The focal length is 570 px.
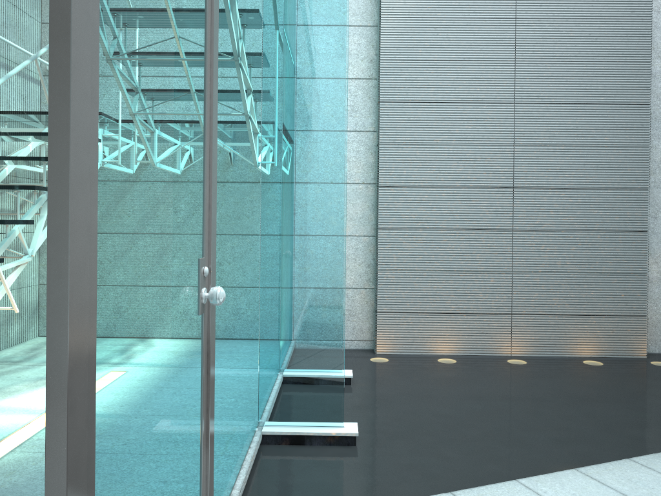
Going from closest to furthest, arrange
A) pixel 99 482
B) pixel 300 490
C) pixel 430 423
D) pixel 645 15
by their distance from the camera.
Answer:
1. pixel 99 482
2. pixel 300 490
3. pixel 430 423
4. pixel 645 15

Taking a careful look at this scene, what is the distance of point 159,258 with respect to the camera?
1.11 metres

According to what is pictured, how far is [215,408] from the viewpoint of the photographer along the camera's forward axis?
5.37 ft

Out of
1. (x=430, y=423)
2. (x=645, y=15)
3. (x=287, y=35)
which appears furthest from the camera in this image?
(x=645, y=15)

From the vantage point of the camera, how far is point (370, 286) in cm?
441

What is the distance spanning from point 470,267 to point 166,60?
3415mm

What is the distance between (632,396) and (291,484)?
219cm

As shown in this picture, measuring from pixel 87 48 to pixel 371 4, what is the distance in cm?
398

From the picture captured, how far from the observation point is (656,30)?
4375mm

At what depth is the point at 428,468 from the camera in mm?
2249

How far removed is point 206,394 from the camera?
151cm

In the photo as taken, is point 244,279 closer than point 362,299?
Yes

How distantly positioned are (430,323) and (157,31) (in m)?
3.48

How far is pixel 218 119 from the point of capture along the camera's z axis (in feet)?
5.33

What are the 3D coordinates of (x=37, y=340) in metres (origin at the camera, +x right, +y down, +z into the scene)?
(-2.19, 0.84, 4.29)

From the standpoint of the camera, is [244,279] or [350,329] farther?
[350,329]

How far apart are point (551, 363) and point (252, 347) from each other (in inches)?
101

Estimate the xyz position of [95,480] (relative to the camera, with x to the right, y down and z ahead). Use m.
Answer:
(-0.34, 0.36, 0.83)

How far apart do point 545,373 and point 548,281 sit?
2.50ft

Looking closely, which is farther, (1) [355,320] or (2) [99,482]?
(1) [355,320]

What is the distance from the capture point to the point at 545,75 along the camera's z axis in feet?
13.8

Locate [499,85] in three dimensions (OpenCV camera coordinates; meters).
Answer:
(1.24, -1.05, 4.21)

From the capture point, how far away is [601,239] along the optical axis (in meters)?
4.21
